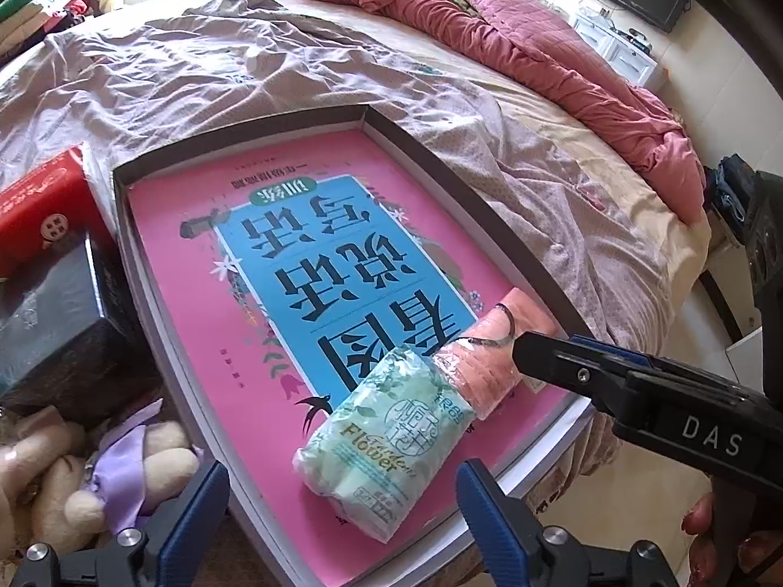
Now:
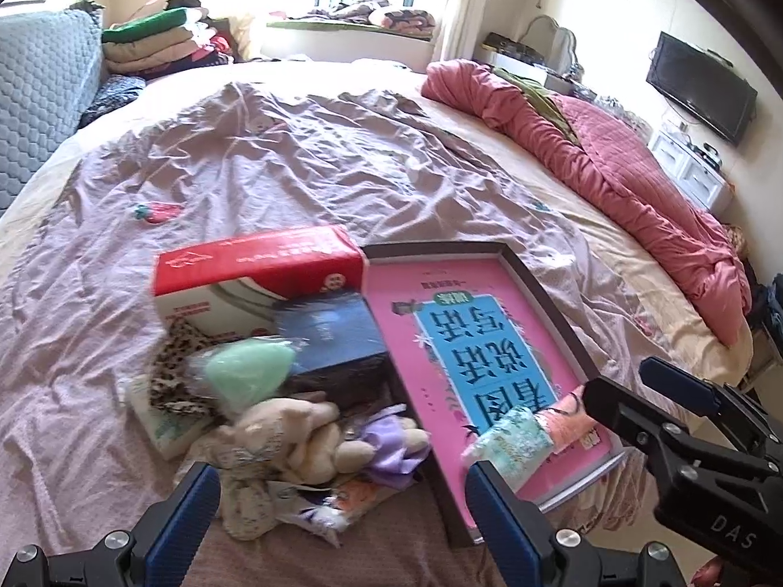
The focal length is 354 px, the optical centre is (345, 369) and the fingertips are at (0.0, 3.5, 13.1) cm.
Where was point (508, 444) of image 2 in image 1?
[371, 437]
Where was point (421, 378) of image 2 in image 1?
[219, 332]
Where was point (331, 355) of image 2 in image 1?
[36, 350]
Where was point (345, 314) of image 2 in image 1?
[59, 274]
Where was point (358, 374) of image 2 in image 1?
[82, 367]
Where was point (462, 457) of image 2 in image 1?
[295, 468]
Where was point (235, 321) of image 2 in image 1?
out of view
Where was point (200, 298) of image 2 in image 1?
out of view
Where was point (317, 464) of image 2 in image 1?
[49, 533]
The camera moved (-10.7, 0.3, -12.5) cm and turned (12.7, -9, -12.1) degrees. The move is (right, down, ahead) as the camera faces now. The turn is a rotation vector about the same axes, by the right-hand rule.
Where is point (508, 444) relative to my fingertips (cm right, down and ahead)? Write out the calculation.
Same point in image 1: (371, 437)
Lens distortion: too large to triangulate
Depth ≈ 25.6 cm
Right of the camera ≈ 13.0 cm
Down from the camera ≈ 6.0 cm
From the fingertips = (right, down, depth) - fingertips = (13.0, 6.0, 25.6) - (0.0, 3.5, 13.1) = (13.0, 2.5, 12.5) cm
Between the fingers? no
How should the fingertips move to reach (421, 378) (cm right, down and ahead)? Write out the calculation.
Same point in image 1: (219, 332)
Lens distortion: small
Without the rotation = (219, 332) rotated by (-12.7, 9, 12.1) degrees = (281, 391)
Parallax in x = 281 - 421 = -140 px
Pixels from centre = 281 - 345 = -64 px
Depth = (focal length · move right - pixels from centre · move ahead) / parallax = (354 · (-10.7) - (-64) · (-12.5)) / (-140) = (-3787.8 - 800) / (-140) = -4587.8 / (-140) = 32.8 cm
Right of the camera ≈ 7.2 cm
Down from the camera ≈ 0.8 cm
From the fingertips = (right, down, depth) - fingertips = (7.2, 0.8, 32.8) - (0.0, 3.5, 13.1) = (7.2, -2.7, 19.7) cm
Between the fingers? no
